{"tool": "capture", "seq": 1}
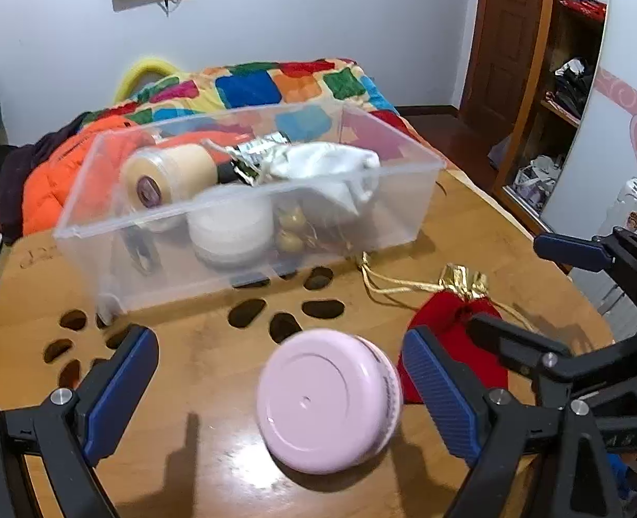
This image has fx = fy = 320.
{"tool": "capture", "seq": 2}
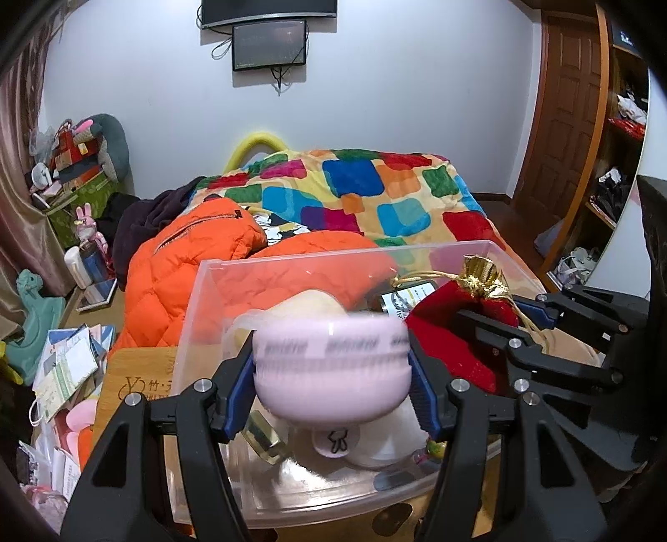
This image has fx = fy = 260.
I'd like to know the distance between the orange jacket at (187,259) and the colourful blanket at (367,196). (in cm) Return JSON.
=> {"value_cm": 51.2}
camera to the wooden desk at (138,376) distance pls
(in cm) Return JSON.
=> {"value_cm": 16.2}
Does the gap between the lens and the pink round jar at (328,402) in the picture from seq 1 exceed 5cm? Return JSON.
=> {"value": true}
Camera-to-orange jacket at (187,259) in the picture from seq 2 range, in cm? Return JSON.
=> {"value_cm": 27.1}
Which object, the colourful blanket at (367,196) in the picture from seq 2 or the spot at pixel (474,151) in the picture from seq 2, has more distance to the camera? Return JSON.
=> {"value": "spot at pixel (474,151) in the picture from seq 2"}
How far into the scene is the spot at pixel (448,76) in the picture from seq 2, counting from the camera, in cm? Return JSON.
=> {"value_cm": 122.0}
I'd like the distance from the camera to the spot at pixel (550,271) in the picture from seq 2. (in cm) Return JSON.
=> {"value_cm": 110.8}
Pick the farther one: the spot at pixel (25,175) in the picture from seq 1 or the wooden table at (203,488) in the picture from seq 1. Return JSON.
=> {"value": "spot at pixel (25,175) in the picture from seq 1"}
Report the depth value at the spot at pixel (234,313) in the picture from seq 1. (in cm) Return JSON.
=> {"value_cm": 19.8}
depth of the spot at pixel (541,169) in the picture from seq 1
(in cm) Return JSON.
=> {"value_cm": 126.8}
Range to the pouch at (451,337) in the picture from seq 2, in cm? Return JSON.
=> {"value_cm": 14.0}
